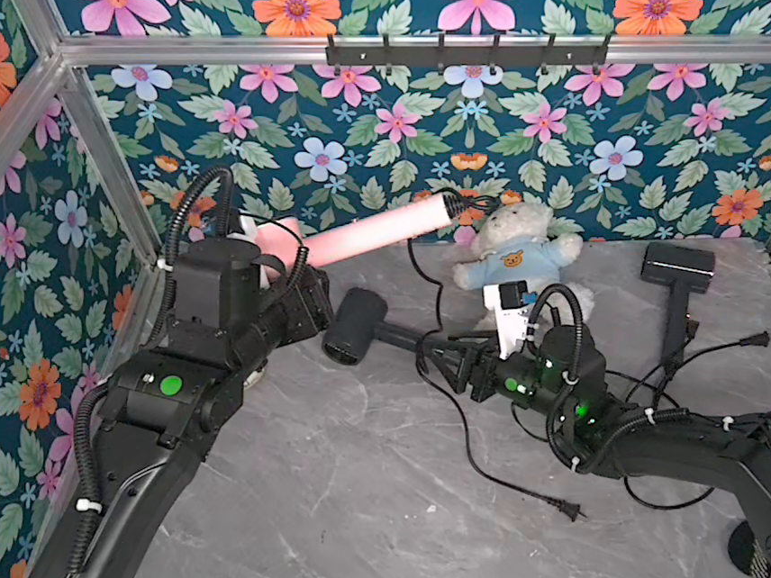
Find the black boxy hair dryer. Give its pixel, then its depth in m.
(686, 268), 1.122 m
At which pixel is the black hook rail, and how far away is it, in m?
(389, 55), 0.941 m
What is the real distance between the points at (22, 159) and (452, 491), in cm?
75.2
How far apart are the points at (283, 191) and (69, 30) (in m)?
0.389
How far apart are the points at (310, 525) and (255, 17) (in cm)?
71.1
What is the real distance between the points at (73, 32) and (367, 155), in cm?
45.9
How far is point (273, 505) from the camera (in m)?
0.924
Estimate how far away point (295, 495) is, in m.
0.925
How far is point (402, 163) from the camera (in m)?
1.127
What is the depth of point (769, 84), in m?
1.013
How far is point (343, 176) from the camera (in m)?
1.145
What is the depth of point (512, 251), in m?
1.104
